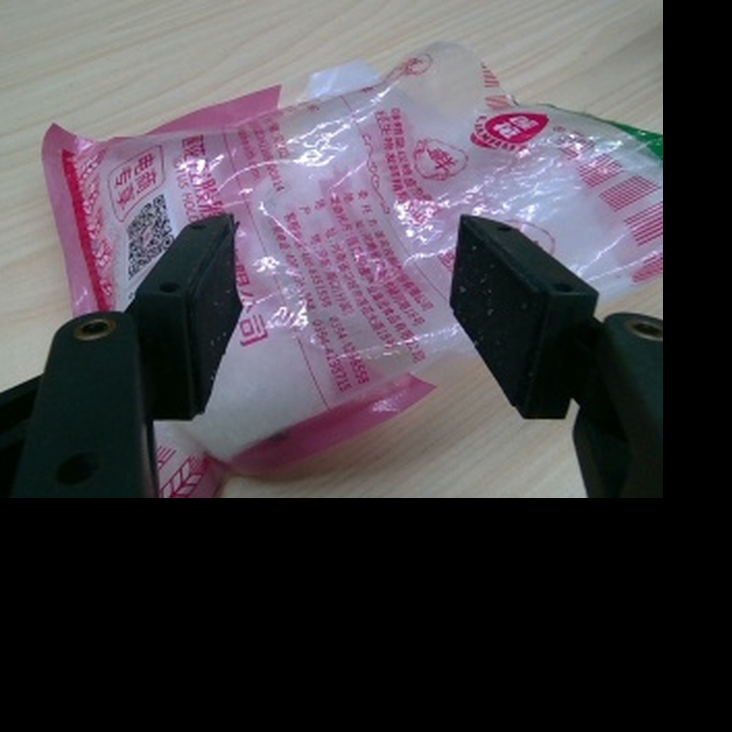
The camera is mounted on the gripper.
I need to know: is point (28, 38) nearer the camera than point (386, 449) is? no
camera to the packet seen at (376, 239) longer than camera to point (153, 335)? yes
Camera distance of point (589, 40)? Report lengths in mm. 254mm
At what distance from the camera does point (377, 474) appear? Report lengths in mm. 136mm
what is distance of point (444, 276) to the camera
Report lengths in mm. 134mm
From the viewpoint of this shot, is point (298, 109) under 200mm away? yes
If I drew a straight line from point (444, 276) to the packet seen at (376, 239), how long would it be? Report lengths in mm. 23mm
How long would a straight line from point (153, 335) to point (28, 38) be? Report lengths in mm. 272mm
